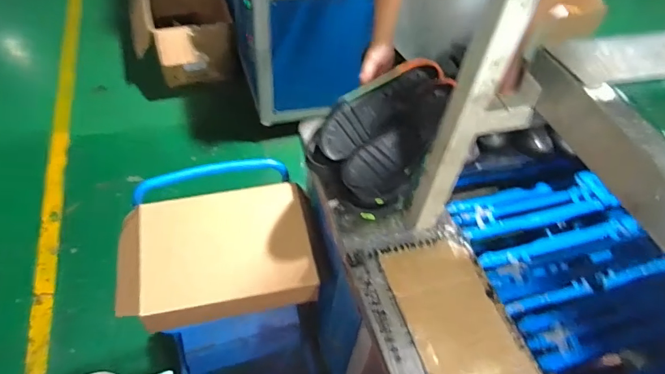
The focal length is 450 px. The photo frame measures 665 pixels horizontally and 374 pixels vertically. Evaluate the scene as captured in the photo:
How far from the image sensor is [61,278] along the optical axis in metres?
1.507

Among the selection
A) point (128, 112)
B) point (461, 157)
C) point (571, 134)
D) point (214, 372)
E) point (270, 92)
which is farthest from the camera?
point (128, 112)

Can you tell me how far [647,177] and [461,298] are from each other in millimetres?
357

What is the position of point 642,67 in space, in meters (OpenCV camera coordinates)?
(0.422, -0.163, 0.607)

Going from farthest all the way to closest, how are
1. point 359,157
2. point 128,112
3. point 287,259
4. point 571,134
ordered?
point 128,112
point 287,259
point 359,157
point 571,134

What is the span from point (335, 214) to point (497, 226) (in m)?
0.357

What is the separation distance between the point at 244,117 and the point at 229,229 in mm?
1306

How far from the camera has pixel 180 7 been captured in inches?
88.39

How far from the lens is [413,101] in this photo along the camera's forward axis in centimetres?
86.7

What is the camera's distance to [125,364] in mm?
1368

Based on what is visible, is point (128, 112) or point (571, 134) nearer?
point (571, 134)

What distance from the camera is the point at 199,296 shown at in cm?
90.4

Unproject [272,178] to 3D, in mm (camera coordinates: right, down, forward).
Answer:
(-149, -22, 1116)

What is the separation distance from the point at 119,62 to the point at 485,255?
2.150 metres

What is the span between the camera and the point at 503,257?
895 millimetres

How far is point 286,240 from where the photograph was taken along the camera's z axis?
951 mm

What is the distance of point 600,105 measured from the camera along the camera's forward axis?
56.4 cm

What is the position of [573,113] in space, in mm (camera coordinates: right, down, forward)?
(329, -101, 611)

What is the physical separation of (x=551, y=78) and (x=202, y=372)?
115.1 centimetres

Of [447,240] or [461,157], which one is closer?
[461,157]

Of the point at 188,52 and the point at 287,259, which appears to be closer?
the point at 287,259

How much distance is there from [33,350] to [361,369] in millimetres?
1066

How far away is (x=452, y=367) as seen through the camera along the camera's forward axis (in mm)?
698
